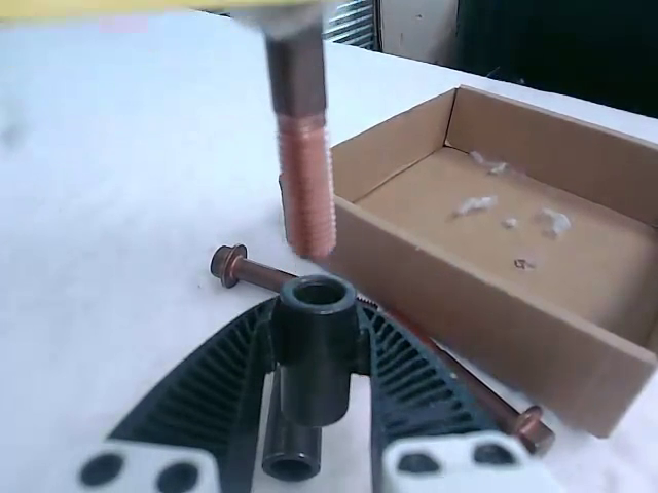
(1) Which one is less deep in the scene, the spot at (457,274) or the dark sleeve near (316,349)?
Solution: dark sleeve near (316,349)
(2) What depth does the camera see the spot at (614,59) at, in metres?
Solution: 0.486
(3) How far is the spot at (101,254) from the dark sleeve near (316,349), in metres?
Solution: 0.181
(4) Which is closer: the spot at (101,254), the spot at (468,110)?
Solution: spot at (101,254)
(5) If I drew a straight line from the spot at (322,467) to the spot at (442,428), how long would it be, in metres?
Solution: 0.088
